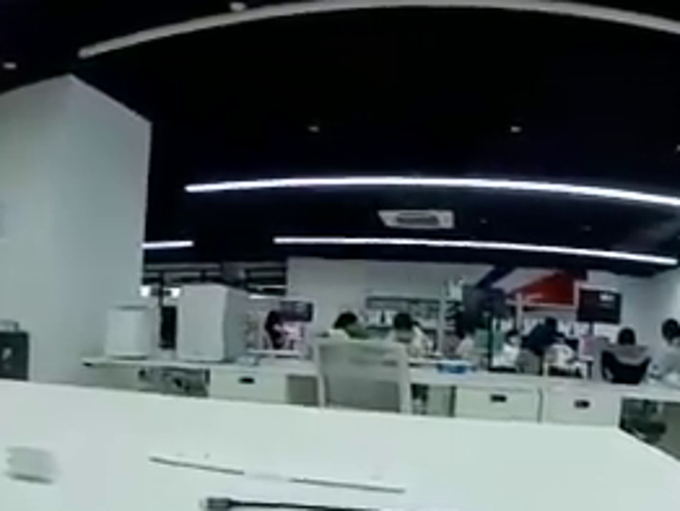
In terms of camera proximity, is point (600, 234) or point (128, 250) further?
point (600, 234)

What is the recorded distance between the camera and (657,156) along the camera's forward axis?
14.622 feet

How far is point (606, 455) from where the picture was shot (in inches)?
30.82

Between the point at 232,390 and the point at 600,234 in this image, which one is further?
the point at 600,234

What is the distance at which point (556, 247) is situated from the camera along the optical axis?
581.9cm

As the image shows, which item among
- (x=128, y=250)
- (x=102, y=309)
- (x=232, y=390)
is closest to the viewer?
(x=232, y=390)

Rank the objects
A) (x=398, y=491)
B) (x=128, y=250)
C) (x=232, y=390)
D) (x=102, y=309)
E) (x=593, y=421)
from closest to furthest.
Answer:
(x=398, y=491) < (x=593, y=421) < (x=232, y=390) < (x=102, y=309) < (x=128, y=250)

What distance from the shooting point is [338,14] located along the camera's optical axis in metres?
3.10

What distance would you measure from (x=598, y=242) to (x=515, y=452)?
5.72 metres

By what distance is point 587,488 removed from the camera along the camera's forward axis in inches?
22.27

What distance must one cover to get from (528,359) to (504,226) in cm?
189.9

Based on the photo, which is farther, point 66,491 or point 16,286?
point 16,286

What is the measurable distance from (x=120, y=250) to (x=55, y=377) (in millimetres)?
1082

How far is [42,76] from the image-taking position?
317.9 centimetres

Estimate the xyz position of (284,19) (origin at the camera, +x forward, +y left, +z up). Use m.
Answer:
(3.137, 0.261, 1.454)

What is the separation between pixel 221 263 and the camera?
18.474 ft

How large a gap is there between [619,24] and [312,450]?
3306mm

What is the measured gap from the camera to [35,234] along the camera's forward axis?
9.722 feet

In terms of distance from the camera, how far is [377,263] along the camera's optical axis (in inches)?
232.63

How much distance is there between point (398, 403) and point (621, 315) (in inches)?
183.82

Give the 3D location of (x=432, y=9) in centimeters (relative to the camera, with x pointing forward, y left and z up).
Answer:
(302.1, -60.8, 147.4)

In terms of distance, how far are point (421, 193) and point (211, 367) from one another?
3638 mm

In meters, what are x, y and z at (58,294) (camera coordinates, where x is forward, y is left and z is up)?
(2.988, 1.676, -0.191)
